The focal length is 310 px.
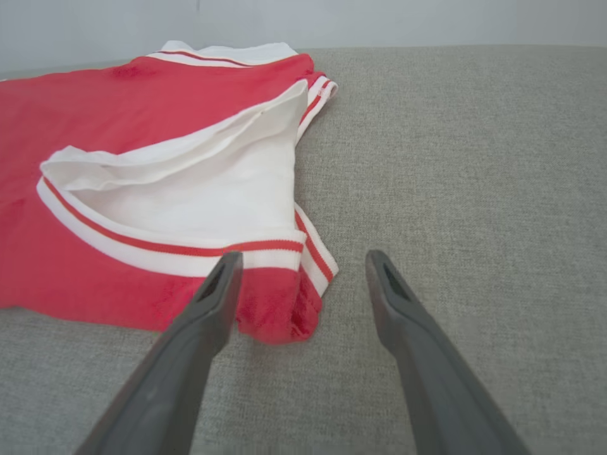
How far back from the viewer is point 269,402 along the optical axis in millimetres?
113

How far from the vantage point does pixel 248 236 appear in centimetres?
12.6

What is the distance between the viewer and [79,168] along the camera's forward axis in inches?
5.87

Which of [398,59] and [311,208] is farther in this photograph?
[398,59]

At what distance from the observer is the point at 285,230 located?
12.2cm

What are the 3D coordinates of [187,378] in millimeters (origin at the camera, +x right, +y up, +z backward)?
(-25, -33, -67)

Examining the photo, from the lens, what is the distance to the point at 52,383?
12.6 centimetres

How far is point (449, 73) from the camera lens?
8.99 inches

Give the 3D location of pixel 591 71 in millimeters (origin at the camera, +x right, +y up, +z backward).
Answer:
(218, 118, -219)

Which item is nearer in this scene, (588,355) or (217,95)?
(588,355)

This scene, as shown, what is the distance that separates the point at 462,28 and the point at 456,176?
0.349 metres

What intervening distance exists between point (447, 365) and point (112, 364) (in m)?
0.128

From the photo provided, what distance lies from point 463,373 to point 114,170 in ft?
0.531

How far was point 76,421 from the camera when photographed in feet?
0.385

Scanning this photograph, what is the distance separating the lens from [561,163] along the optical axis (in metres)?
0.161

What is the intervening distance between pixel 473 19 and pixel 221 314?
47.6 centimetres

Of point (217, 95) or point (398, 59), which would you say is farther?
point (398, 59)

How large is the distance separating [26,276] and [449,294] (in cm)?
19.1

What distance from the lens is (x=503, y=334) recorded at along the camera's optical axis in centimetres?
11.6

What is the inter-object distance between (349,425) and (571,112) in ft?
0.738

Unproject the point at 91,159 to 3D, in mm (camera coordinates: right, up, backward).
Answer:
(-102, 33, -151)

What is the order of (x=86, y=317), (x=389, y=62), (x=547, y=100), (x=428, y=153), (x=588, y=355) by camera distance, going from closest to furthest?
(x=588, y=355) < (x=86, y=317) < (x=428, y=153) < (x=547, y=100) < (x=389, y=62)

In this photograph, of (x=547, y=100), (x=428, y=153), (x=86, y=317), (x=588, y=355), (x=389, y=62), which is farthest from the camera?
(x=389, y=62)
